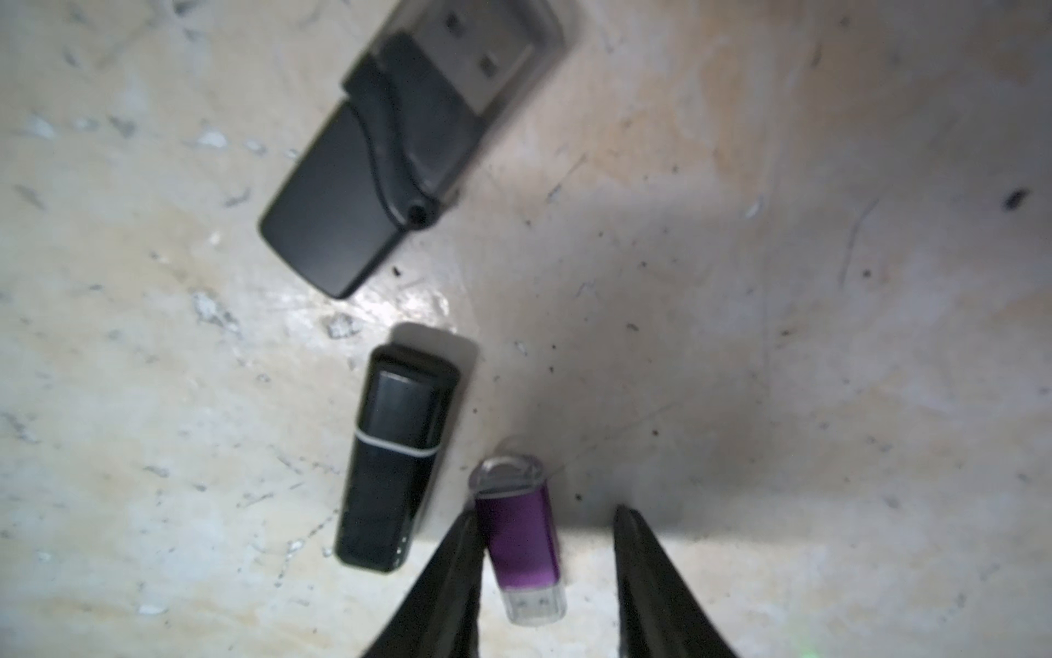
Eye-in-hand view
What gripper opening do I need for the purple drive?
[a] 0.031 m
[b] 0.017 m
-> [b] 0.017 m
Tell me the distance from the camera to the purple drive.
[a] 0.043 m
[b] 0.085 m
-> [b] 0.085 m
